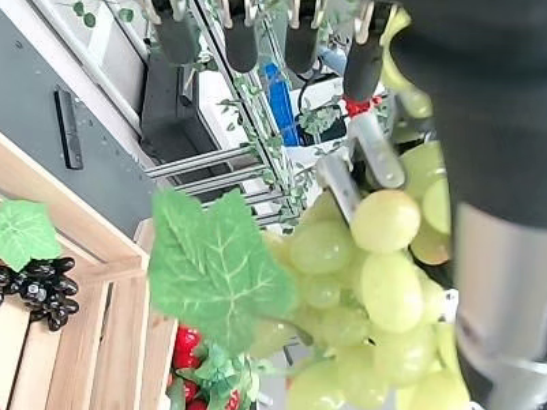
how far behind the spot at pixel (x=472, y=335), depth-wise, is the spot at pixel (x=277, y=240)? Reply in plain English.
Answer: Roughly 0.099 meters.
Estimate the distance from the camera to the spot at pixel (x=83, y=161). Reply in plain English.
Answer: Roughly 0.721 meters.
Is it the spot at pixel (x=89, y=215) or the spot at pixel (x=213, y=221) that's closer to the camera? Reply in plain English.
Answer: The nearer one is the spot at pixel (x=213, y=221).
How far away from the viewer does the spot at pixel (x=156, y=252) sit? Reply in plain English.
Answer: It's 0.197 meters away.
